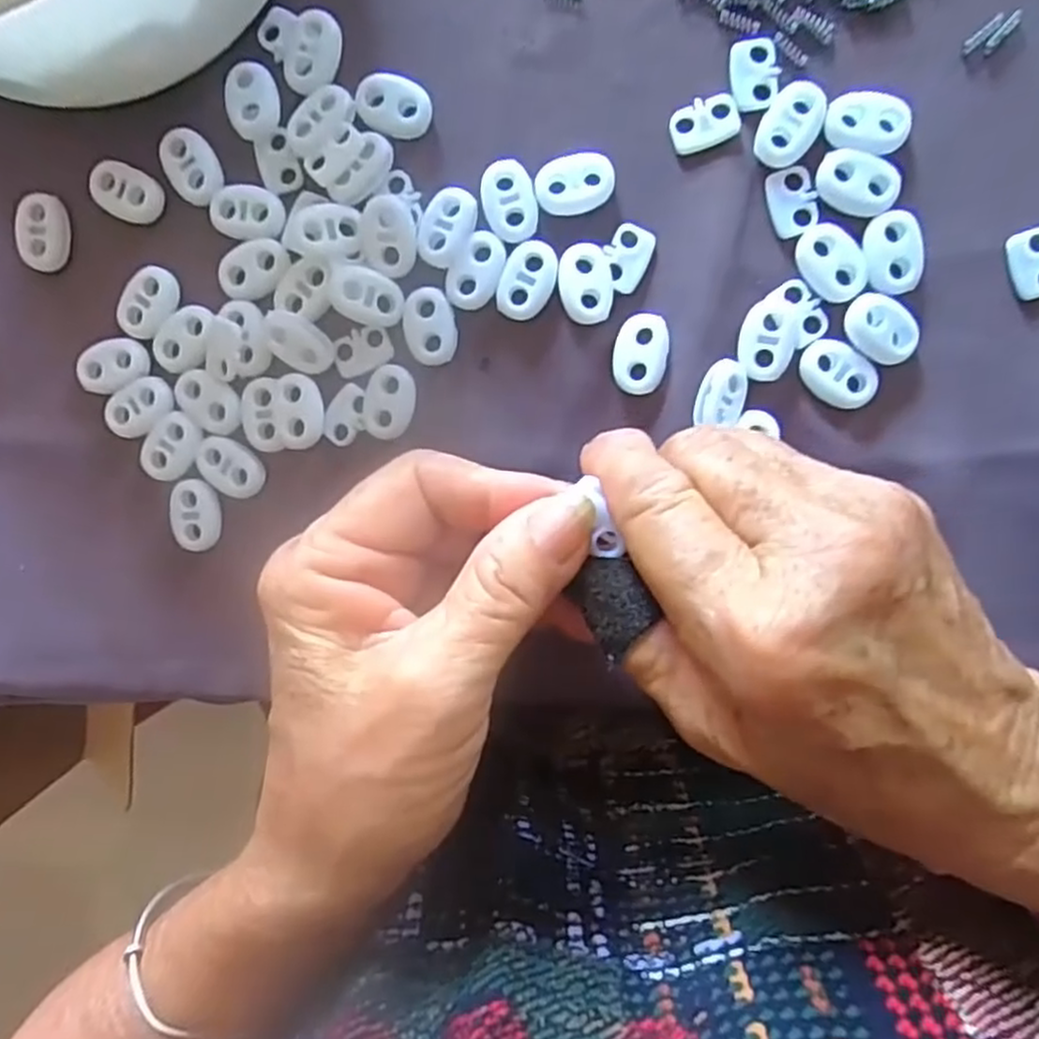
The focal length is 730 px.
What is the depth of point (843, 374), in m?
0.207
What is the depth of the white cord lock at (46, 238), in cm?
22.5
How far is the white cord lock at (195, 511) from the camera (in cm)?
22.8
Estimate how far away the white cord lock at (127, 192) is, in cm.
22.0
